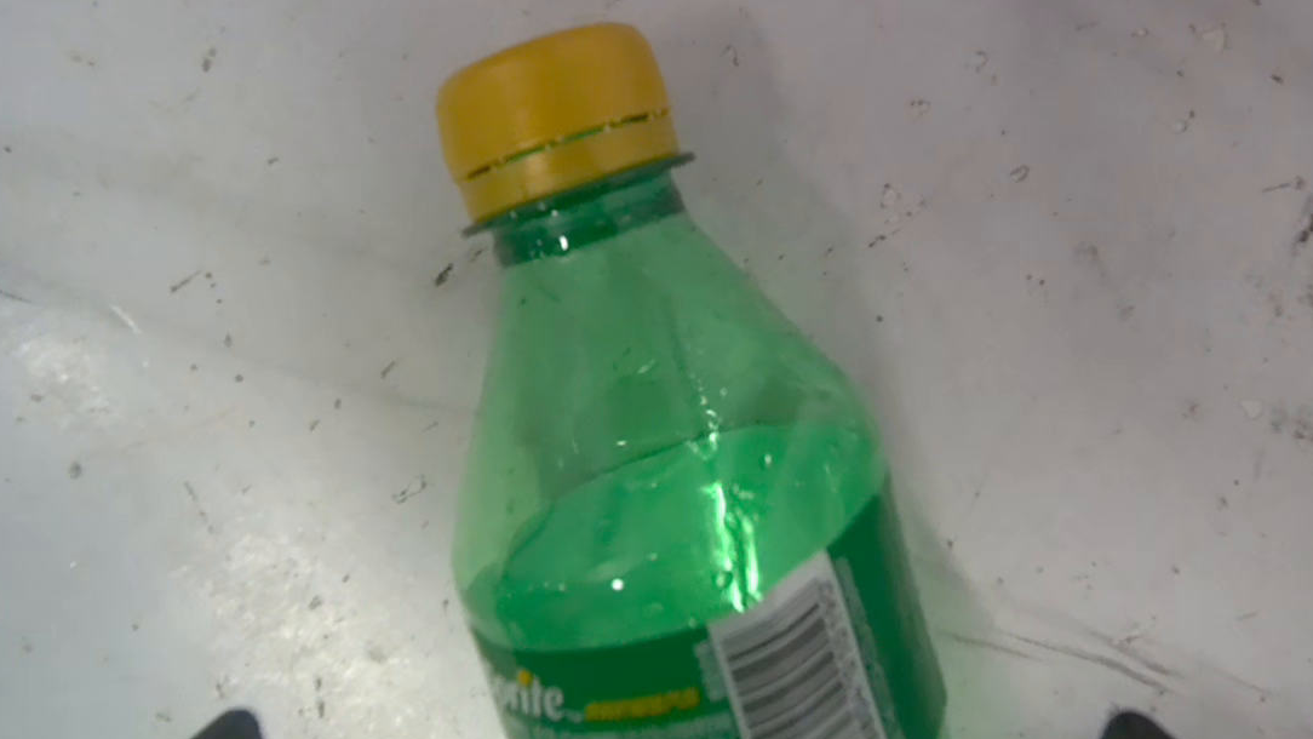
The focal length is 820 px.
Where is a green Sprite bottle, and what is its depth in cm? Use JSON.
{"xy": [681, 568], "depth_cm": 9.0}
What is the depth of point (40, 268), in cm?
12.9
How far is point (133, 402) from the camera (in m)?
0.133
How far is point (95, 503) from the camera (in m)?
0.134
